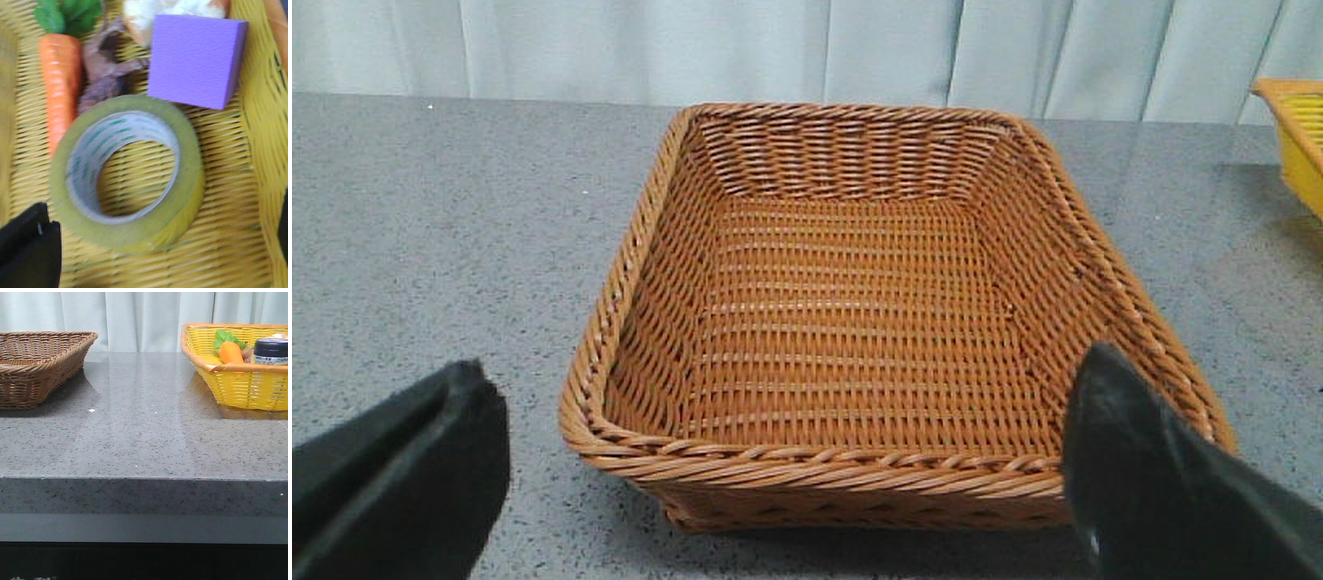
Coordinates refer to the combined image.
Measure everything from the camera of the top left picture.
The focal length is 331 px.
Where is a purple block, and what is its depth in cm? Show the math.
Pixel: (196, 60)
Edge pixels: (192, 105), (201, 16)
Apparent size = sqrt((201 - 192)^2 + (105 - 16)^2) = 89 px
Actual size: about 6.1 cm
Distance = focal length * actual size / apparent size = 331 * 6.1 / 89 = 22.7 cm
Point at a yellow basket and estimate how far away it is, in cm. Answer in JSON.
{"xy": [284, 93], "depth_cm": 22.3}
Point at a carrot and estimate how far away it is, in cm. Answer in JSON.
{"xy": [60, 80], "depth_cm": 29.8}
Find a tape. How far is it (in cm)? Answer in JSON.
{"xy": [127, 171], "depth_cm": 28.9}
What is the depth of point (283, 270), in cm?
22.0
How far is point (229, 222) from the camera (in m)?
0.250
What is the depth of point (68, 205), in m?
0.231
